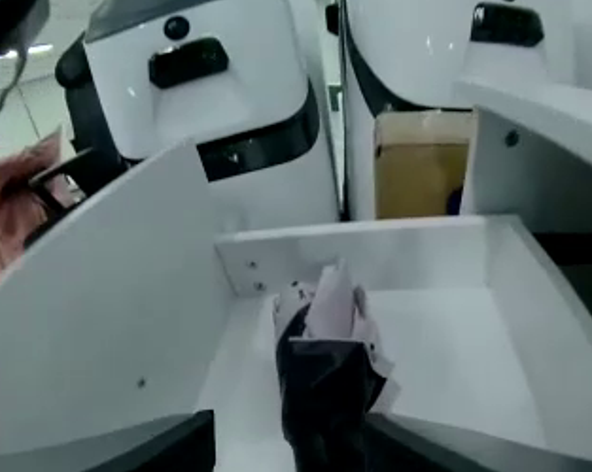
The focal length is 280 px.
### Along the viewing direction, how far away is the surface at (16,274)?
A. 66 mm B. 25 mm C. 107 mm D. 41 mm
C.

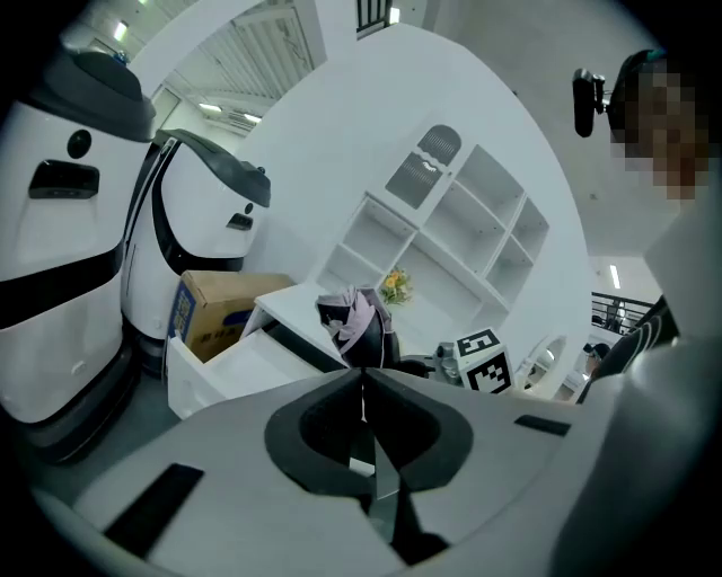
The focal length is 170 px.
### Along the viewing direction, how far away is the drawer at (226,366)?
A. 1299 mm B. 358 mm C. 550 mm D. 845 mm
B.

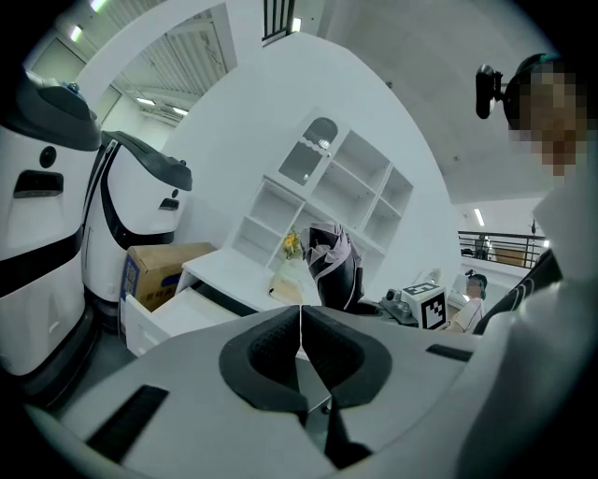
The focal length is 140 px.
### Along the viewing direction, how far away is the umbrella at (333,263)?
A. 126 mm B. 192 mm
B.

